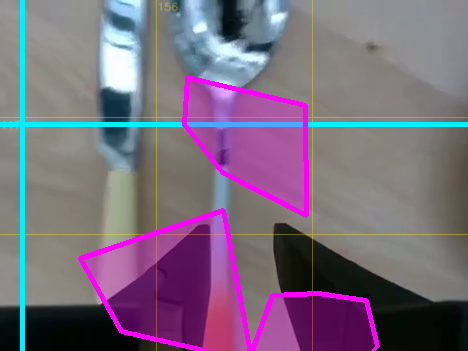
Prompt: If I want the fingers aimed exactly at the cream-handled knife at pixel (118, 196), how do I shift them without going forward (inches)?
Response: Left by 1.9 inches / up by 0.2 inches.

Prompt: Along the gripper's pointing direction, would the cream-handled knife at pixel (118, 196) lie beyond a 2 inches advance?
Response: No.

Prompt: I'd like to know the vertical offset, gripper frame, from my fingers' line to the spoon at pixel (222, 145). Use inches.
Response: Up by 0.9 inches.

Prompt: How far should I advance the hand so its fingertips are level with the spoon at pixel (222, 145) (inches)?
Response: 1.3 inches.

